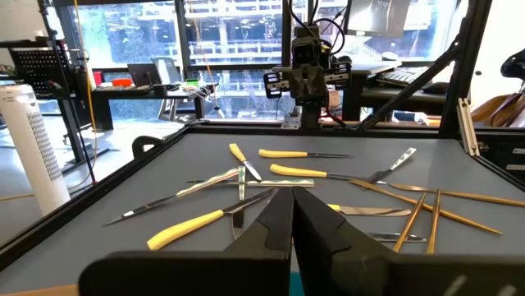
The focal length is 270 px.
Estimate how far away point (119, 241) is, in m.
0.35
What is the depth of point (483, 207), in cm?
40.7
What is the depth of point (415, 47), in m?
3.24
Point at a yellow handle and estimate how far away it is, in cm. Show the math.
Position in the image: (184, 227)
Edge pixels: (149, 245), (219, 209)
Size in pixels = √((219 − 149)² + (245 − 209)²) = 79 px
Physical size ≈ 10.5 cm
Depth = focal length × physical size ÷ size in pixels = 270 × 10.5 ÷ 79 = 35.9 cm
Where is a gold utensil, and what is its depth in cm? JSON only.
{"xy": [447, 214], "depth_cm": 38.6}
